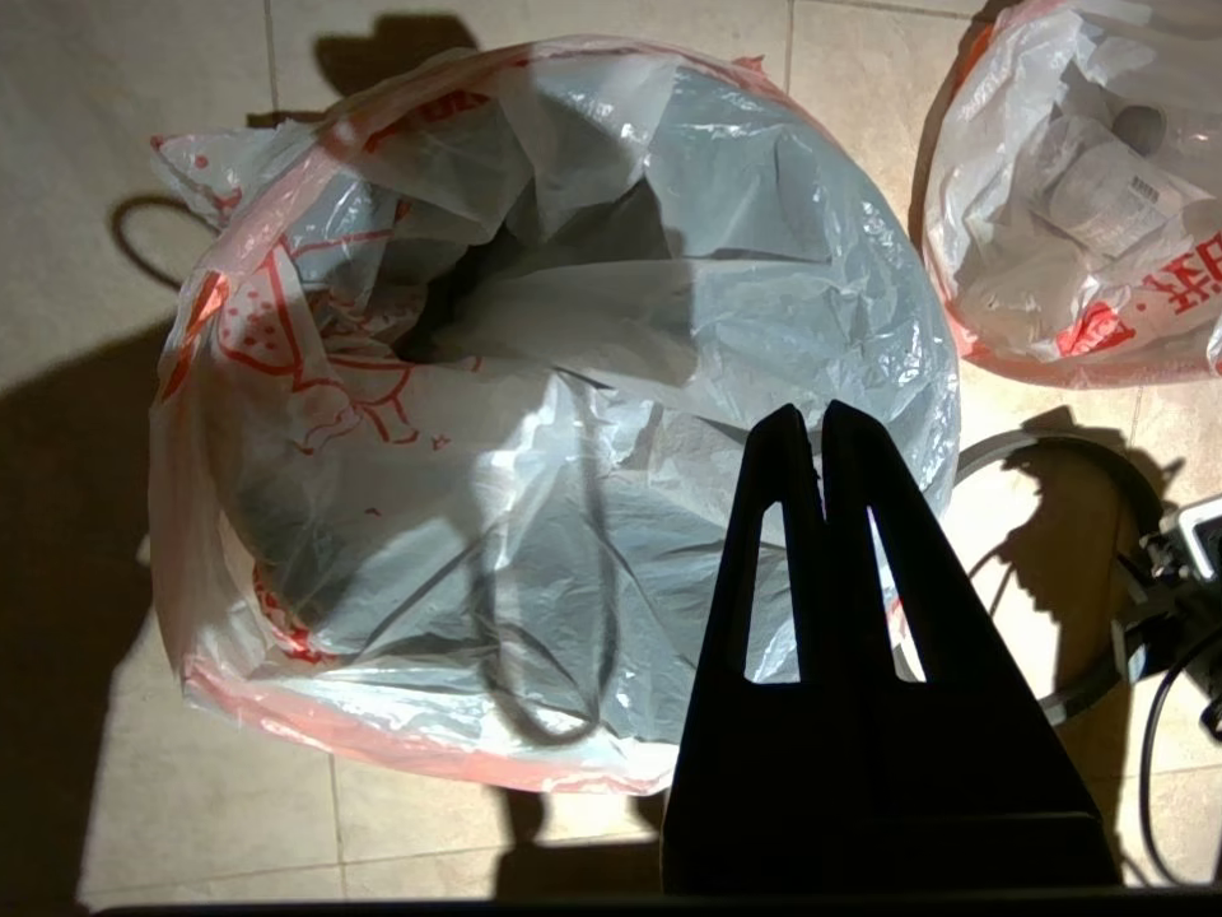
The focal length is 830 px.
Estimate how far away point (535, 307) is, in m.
0.336
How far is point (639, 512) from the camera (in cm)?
35.9
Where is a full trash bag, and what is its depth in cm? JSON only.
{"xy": [1174, 191], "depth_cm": 41.7}
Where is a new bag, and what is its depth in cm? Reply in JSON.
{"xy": [537, 420], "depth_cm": 34.8}
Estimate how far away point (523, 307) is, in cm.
33.8
